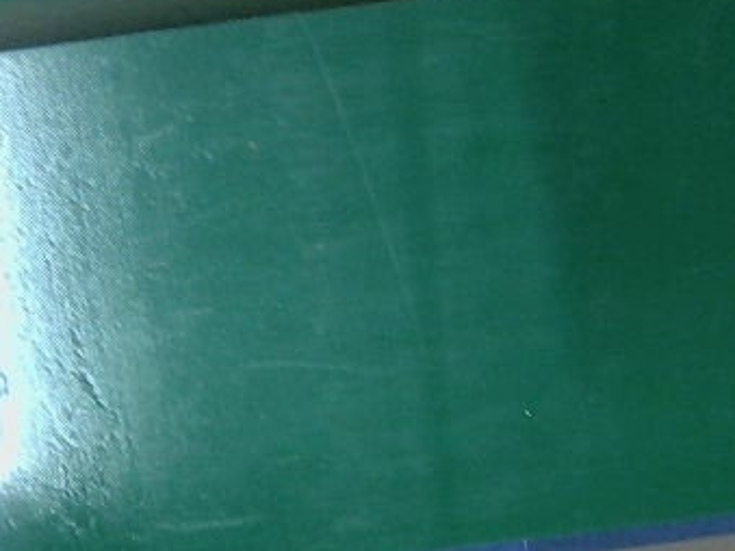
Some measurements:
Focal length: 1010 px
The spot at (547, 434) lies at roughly 27.9 cm from the camera.
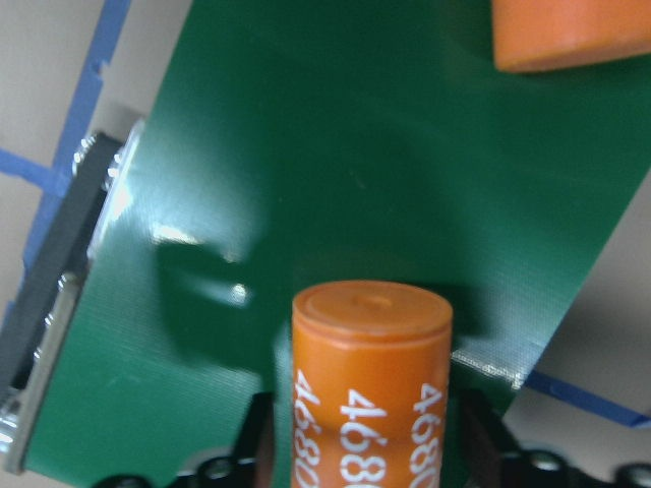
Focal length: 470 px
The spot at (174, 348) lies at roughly 15.7 cm from the camera.
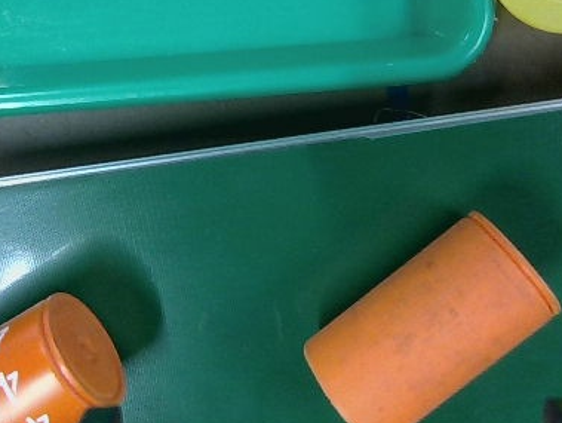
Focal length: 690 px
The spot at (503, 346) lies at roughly 24.9 cm from the camera.
